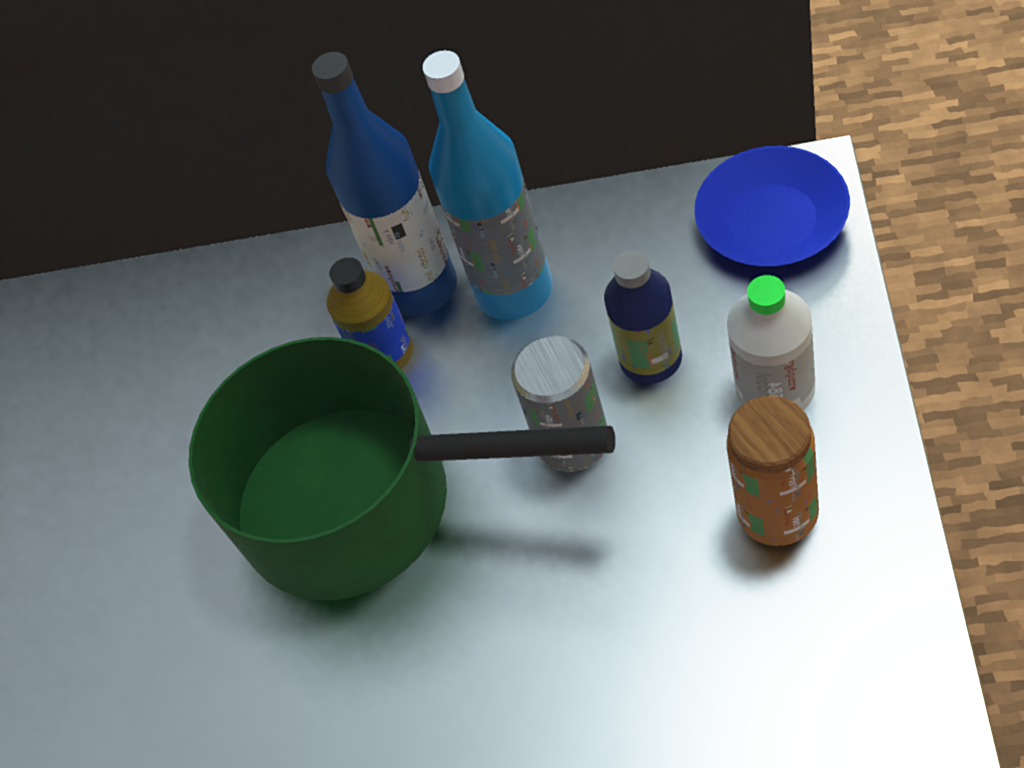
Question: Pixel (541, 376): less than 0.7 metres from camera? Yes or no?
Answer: No

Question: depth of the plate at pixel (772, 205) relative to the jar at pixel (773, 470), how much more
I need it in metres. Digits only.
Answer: 0.29

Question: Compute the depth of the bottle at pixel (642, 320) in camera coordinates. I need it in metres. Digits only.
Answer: 1.31

